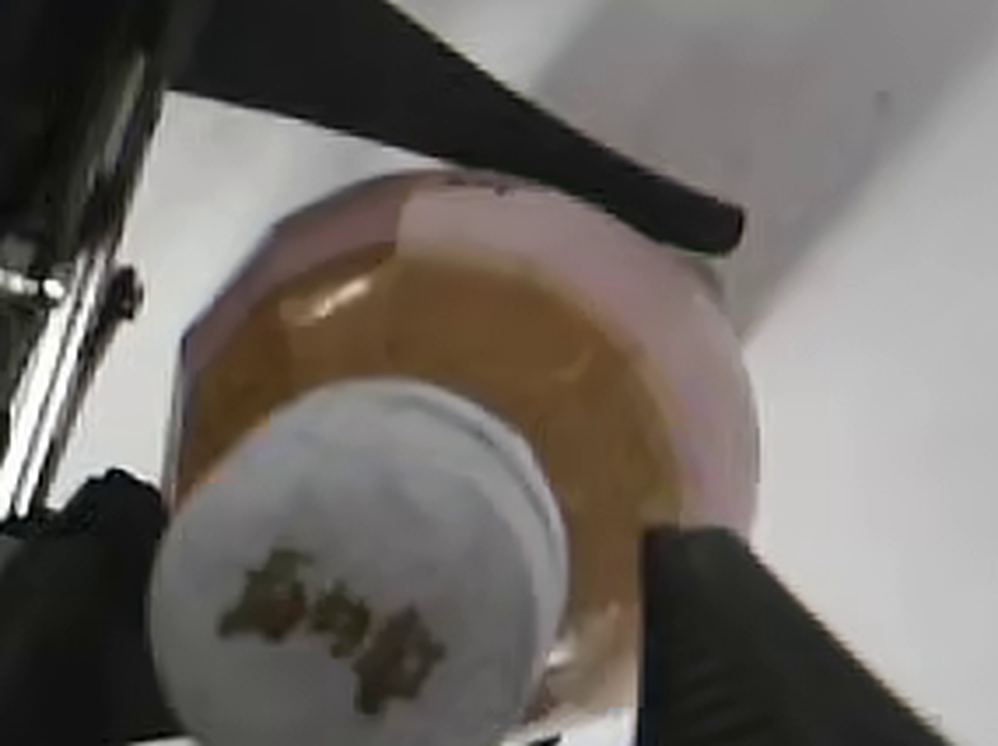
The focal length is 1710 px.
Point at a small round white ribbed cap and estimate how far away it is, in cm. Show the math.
Pixel: (362, 579)
Endpoints: (227, 458), (507, 738)
Size in the image = sqrt((507 - 227)^2 + (738 - 458)^2) = 396 px
Actual size: about 2.8 cm
Depth = focal length * actual size / size in the image = 1710 * 2.8 / 396 = 12.1 cm
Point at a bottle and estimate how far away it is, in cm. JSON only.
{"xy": [572, 380], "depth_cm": 15.3}
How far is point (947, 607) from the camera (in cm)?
32.8
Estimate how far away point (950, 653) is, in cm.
32.8
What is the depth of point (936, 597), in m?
0.328
